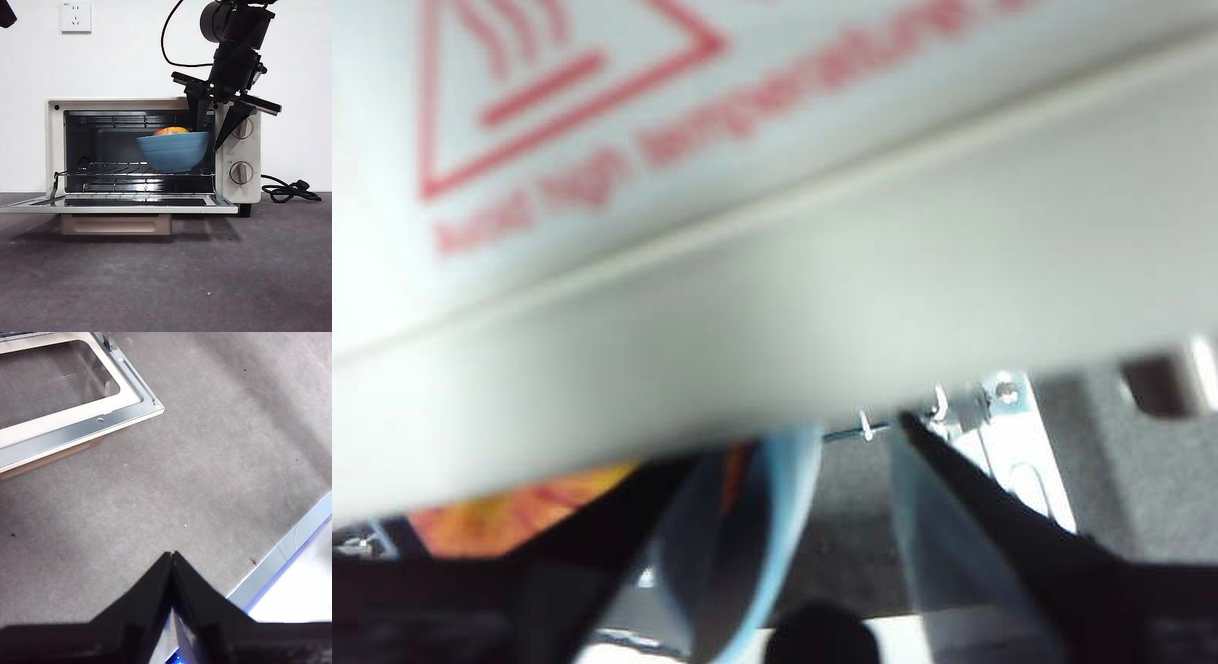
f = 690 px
Reaching the apple at column 509, row 518 means the fingers travel 6 cm left, 1 cm down and 1 cm back.
